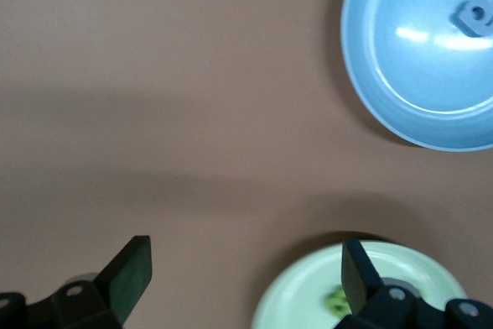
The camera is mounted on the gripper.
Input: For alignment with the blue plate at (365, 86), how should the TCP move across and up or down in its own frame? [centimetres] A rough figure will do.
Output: Go 9 cm right and 9 cm up.
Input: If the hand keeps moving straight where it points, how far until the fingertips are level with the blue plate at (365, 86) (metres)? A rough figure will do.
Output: Around 0.10 m to go.
